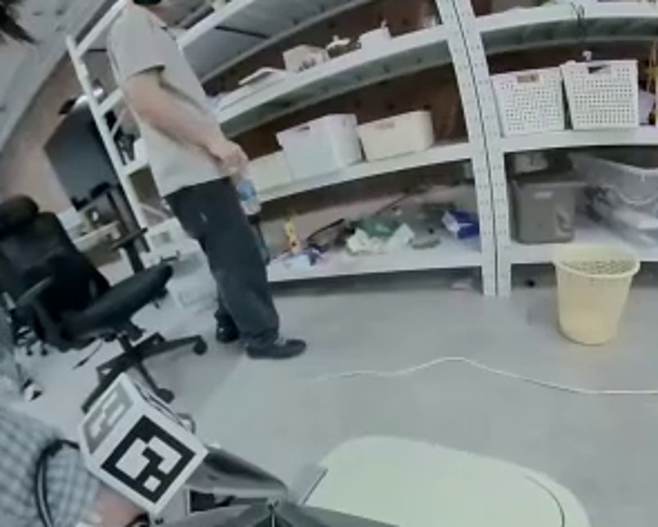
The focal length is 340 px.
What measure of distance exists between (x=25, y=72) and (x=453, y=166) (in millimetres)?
4338

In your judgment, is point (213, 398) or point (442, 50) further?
point (442, 50)

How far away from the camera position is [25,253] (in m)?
1.237

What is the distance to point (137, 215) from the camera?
209.3cm

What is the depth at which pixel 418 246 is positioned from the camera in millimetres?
1618

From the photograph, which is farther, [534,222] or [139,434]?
[534,222]

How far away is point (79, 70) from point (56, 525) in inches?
99.75

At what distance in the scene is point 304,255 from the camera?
6.059 feet

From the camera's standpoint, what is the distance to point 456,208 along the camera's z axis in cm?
188.4

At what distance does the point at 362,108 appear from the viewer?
1.961m

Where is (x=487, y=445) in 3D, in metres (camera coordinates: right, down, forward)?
(0.413, 0.429, 0.742)

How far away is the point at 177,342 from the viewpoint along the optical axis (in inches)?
58.45

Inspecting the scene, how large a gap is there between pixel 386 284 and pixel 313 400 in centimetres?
86.2

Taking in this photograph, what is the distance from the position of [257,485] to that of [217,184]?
41.00 inches

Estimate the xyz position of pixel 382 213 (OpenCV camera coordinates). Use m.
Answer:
(0.284, -0.269, 1.853)

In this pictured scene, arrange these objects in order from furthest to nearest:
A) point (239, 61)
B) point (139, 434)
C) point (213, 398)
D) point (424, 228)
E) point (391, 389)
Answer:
1. point (239, 61)
2. point (424, 228)
3. point (213, 398)
4. point (391, 389)
5. point (139, 434)

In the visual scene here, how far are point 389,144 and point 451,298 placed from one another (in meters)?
0.688

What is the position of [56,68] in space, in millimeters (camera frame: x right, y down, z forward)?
(-2567, -2141, 2659)

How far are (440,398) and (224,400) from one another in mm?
763

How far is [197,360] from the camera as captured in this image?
1475mm

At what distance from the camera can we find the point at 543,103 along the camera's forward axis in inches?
43.97

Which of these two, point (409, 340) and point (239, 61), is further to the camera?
point (239, 61)

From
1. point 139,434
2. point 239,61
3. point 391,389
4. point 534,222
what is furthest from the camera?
point 239,61
